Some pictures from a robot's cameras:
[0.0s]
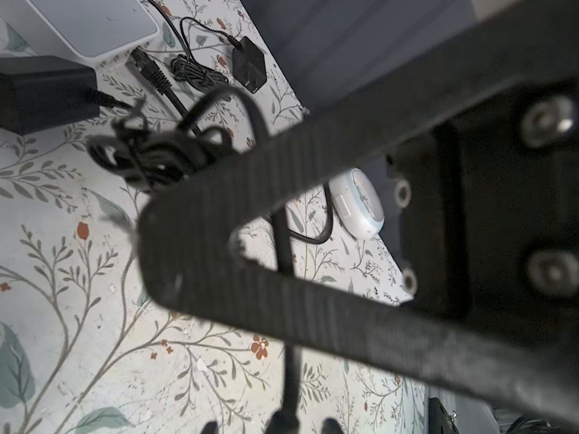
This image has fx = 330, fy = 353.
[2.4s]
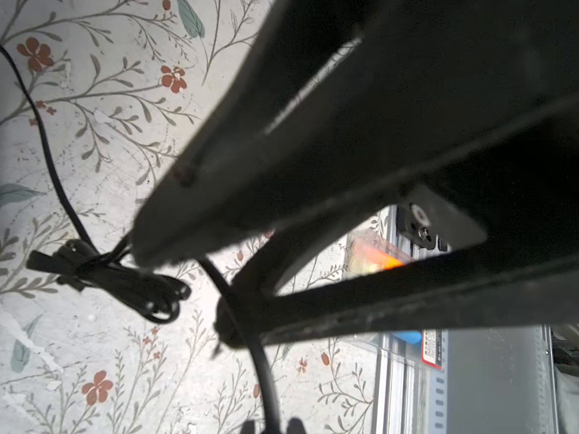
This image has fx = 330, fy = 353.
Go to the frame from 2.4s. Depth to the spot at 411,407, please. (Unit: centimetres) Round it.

About 33 cm from the camera.

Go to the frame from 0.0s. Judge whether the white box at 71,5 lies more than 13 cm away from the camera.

yes

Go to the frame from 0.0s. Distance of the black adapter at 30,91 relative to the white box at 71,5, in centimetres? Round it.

Estimated: 10 cm.

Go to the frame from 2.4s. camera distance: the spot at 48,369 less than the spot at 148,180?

yes

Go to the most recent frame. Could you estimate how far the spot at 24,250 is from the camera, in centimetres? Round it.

I'd estimate 15 cm.

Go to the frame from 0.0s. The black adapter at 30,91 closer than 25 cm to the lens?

yes

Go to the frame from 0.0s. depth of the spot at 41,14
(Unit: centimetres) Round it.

It's 20 cm away.

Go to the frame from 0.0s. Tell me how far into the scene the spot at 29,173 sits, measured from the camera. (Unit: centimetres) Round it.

It's about 17 cm away.

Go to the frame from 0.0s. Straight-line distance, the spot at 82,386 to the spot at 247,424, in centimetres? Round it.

It's about 11 cm.

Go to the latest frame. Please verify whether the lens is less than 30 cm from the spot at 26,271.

yes

